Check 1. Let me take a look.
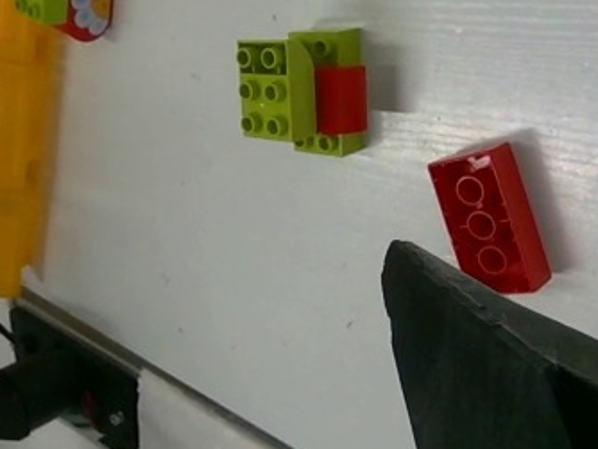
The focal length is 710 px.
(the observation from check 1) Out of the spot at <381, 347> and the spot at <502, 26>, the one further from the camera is the spot at <381, 347>.
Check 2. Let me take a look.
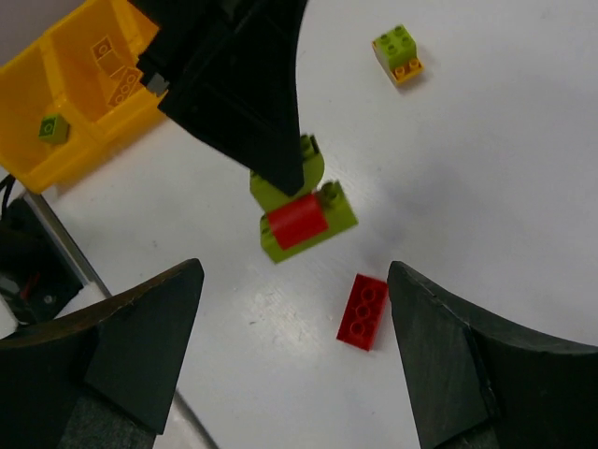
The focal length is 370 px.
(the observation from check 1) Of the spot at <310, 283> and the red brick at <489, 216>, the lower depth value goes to the red brick at <489, 216>.
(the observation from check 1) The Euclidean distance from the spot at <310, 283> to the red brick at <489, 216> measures 139 millimeters.
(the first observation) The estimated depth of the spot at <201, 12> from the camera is 416 millimeters.
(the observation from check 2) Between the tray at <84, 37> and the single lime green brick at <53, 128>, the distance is 137 millimeters.
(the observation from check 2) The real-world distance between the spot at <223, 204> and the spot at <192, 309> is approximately 306 millimeters.
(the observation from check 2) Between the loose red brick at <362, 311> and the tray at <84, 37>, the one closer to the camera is the loose red brick.
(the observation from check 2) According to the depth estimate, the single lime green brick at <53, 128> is 531 millimeters from the camera.
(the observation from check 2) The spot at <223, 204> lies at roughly 435 millimeters from the camera.
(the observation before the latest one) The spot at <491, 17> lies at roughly 311 millimeters from the camera.
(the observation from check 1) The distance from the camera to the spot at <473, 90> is 326 millimeters.
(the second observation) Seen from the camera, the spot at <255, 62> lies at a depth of 166 millimeters.
